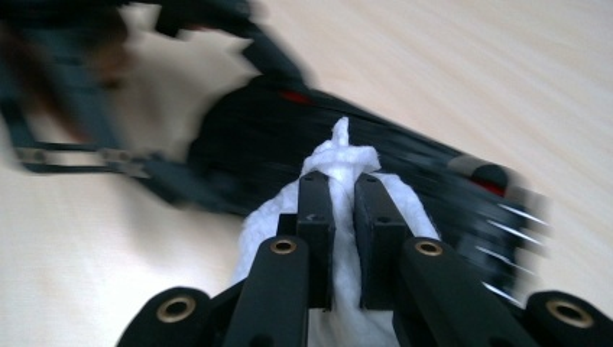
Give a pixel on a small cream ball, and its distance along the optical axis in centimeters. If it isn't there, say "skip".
skip
